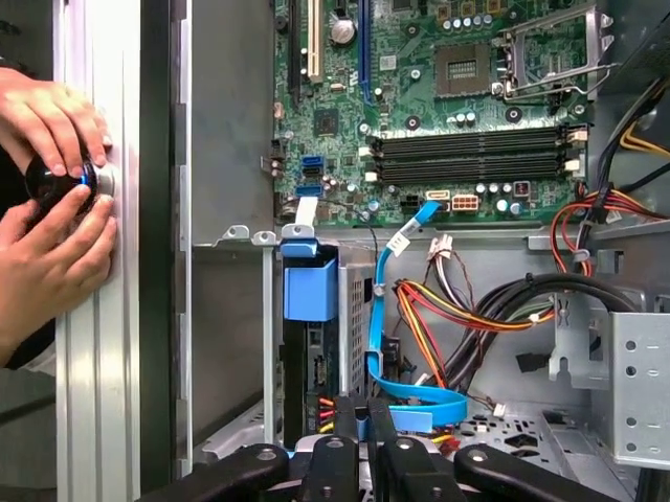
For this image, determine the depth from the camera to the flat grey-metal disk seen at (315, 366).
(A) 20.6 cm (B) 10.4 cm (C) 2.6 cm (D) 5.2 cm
(A)
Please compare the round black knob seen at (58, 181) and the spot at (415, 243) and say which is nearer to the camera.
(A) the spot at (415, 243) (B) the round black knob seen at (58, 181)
(A)
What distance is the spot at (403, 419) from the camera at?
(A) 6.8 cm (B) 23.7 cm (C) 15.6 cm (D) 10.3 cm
(C)
